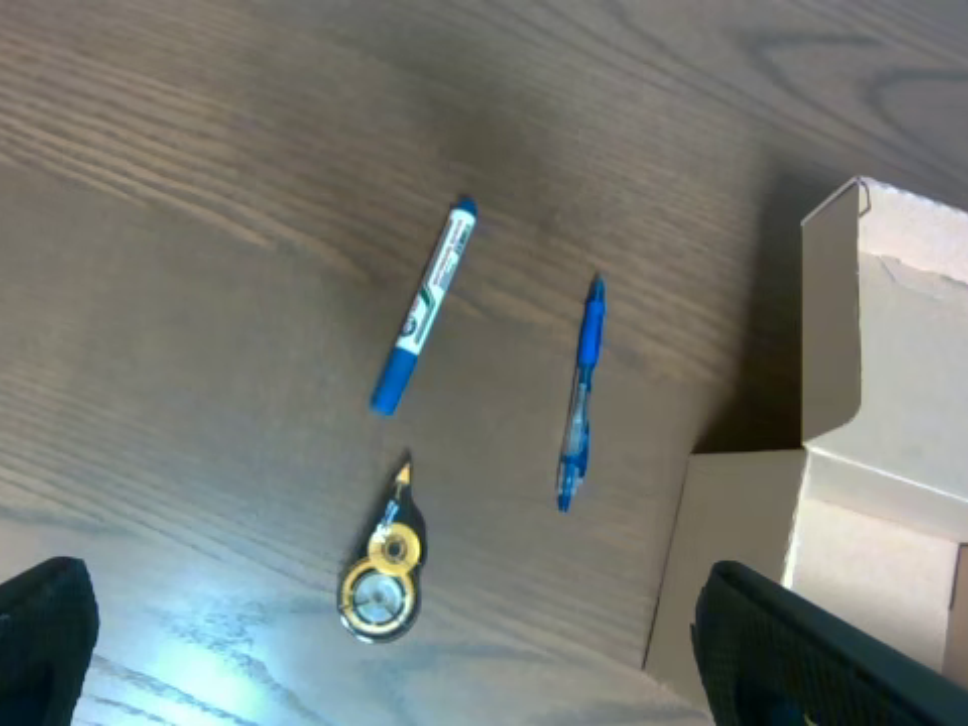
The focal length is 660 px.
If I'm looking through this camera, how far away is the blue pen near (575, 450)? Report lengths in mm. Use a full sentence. Seen from the camera, the blue pen near (575, 450) lies at a depth of 393 mm.
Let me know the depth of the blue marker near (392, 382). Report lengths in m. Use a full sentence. The range from the camera to the blue marker near (392, 382) is 0.381 m.
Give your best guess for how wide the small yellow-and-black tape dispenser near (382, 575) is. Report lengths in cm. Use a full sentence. Side to side, the width of the small yellow-and-black tape dispenser near (382, 575) is about 3.7 cm.
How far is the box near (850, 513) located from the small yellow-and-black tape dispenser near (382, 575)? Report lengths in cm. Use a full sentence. The straight-line distance between the box near (850, 513) and the small yellow-and-black tape dispenser near (382, 575) is 29.6 cm.
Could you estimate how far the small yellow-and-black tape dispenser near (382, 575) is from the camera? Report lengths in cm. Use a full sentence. The camera sees the small yellow-and-black tape dispenser near (382, 575) at a depth of 36.3 cm.
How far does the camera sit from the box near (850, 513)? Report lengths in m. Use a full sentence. Measured from the camera, the box near (850, 513) is 0.406 m away.
